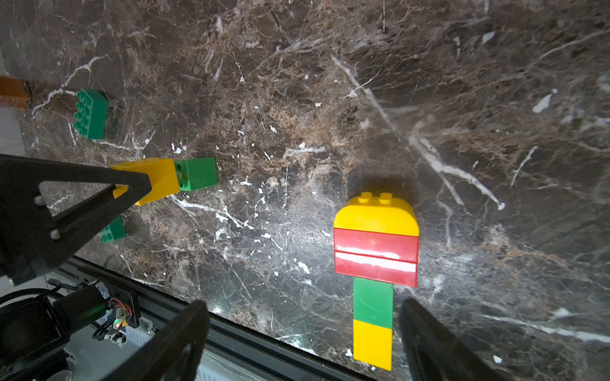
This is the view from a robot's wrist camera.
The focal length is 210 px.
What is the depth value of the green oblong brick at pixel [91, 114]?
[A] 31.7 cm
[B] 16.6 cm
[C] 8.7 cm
A
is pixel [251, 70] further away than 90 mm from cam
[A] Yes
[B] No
A
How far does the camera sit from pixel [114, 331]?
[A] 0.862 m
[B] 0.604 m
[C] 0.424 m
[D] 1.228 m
C
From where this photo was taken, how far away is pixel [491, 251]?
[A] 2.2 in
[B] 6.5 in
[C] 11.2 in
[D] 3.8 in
B
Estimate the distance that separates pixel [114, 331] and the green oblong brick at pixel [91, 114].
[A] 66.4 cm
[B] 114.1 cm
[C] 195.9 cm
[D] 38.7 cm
D
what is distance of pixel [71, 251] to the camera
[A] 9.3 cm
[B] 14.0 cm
B
